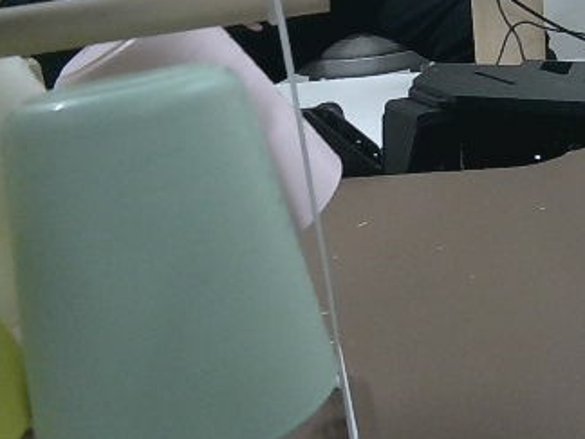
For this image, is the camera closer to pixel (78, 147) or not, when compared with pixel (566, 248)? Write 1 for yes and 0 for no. 1
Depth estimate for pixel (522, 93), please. 58.5 cm
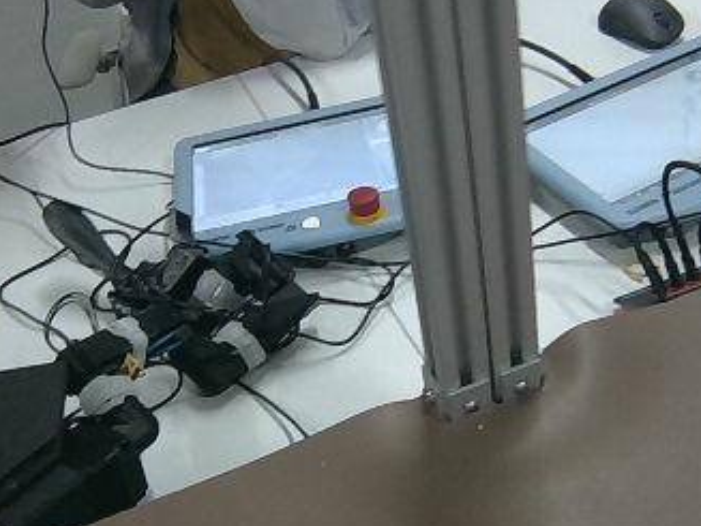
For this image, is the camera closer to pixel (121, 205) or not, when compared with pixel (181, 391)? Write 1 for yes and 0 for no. 0
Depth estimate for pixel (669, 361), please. 58.7 cm
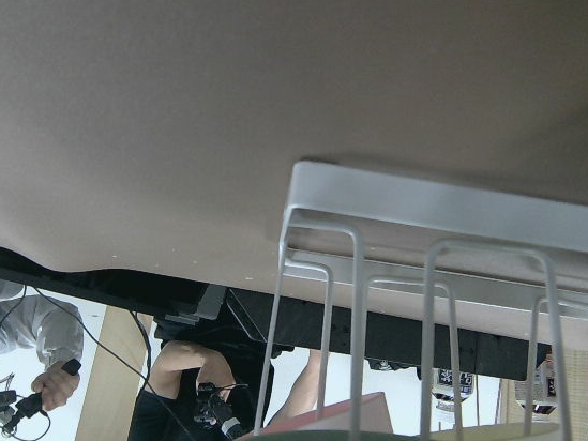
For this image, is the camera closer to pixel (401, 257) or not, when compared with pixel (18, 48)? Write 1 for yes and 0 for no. 0
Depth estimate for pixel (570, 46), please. 8.2 cm
